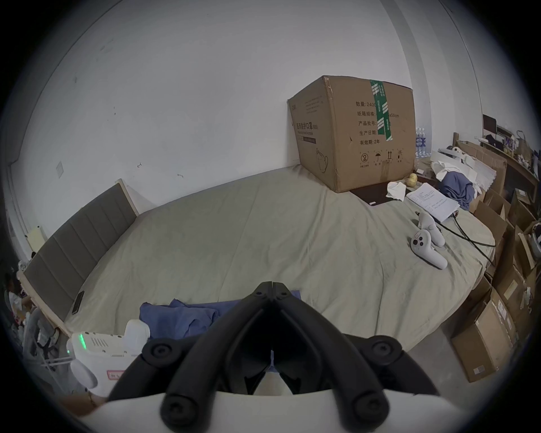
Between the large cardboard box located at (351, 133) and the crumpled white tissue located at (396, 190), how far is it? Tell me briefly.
They're about 310 millimeters apart.

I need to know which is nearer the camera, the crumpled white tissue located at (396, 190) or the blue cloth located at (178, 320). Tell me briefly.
The nearer one is the blue cloth.

